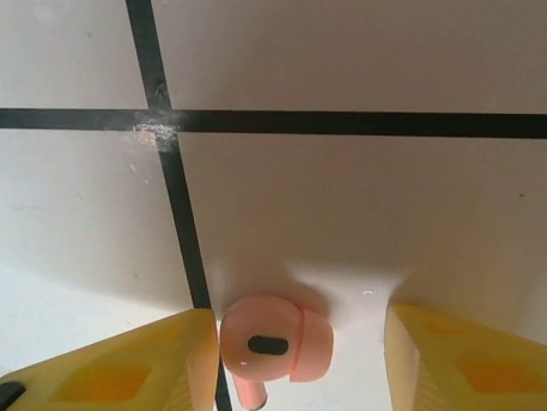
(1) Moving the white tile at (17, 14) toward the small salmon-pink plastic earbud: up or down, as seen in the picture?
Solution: down
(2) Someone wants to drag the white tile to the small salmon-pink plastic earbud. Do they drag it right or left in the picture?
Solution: right
